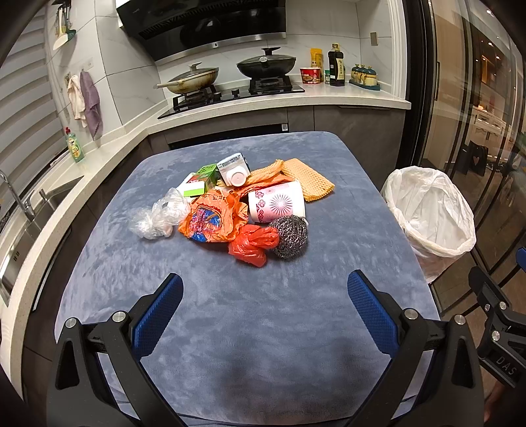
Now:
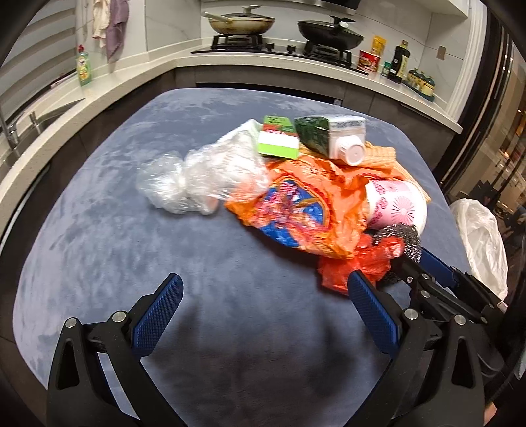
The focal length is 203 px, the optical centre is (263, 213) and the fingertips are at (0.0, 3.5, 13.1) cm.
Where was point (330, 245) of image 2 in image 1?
[218, 235]
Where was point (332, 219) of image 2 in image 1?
[222, 222]
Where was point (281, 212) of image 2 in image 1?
[198, 225]
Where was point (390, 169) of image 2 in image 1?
[271, 178]
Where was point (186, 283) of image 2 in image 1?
[158, 274]
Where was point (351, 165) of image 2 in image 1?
[238, 186]
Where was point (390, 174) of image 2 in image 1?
[272, 181]
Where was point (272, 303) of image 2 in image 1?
[199, 275]
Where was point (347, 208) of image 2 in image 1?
[230, 213]
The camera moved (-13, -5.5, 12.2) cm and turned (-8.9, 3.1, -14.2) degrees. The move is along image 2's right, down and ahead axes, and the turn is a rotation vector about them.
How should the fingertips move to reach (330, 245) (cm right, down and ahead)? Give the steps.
In image 1: (218, 235)
Lens distortion: small
Without the rotation = (218, 235) rotated by (8.9, -3.1, 14.2) degrees = (206, 191)
Parallax in x = 206 − 330 = -124 px
Pixels from centre = 206 − 263 = -57 px
Depth = (focal length × move right − pixels from centre × move ahead) / parallax = (203 × (-13) − (-57) × 12.2) / (-124) = (-2639 − (-695.4)) / (-124) = -1943.6 / (-124) = 15.7 cm
Right of the camera ≈ 5.4 cm
Down from the camera ≈ 2.6 cm
Offset = (right, down, depth) − fingertips = (5.4, 2.6, 15.7) − (0.0, 3.5, 13.1) = (5.4, -0.9, 2.6) cm
Would closing now pinch that exact spot? no
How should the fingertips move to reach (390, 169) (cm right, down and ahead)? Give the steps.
In image 1: (271, 178)
Lens distortion: too large to triangulate
Depth by eye ≈ 19.9 cm
Right of the camera ≈ 14.8 cm
Down from the camera ≈ -5.2 cm
Offset = (right, down, depth) − fingertips = (14.8, -5.2, 19.9) − (0.0, 3.5, 13.1) = (14.8, -8.7, 6.8) cm
Would closing now pinch that exact spot? no
